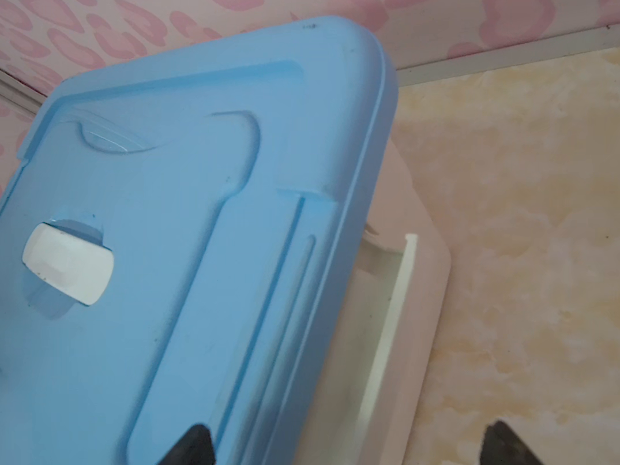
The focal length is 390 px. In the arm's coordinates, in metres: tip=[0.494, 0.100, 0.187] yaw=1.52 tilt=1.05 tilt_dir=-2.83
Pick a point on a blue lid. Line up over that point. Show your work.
Blue lid: at (202, 157)
Going straight down, the gripper lands at: (497, 440)
Offset right in the image ≈ -0.064 m
Offset up in the image ≈ 0.102 m
Image right, in the arm's axes = (cos(yaw), sin(yaw)) = (cos(1.52), sin(1.52)) = (0.051, 0.999)
Image up, in the arm's axes = (-sin(yaw), cos(yaw)) = (-0.999, 0.051)
Move = offset right · image right + offset up · image up = -0.064 · (0.051, 0.999) + 0.102 · (-0.999, 0.051) = (-0.105, -0.059) m
New position = tip + move = (0.494, 0.100) + (-0.105, -0.059) = (0.389, 0.041) m
Length of the move = √((-0.105)² + (-0.059)²) = 0.120 m
Lined up before moving (within 0.02 m)? 0.120 ≥ 0.02, so no
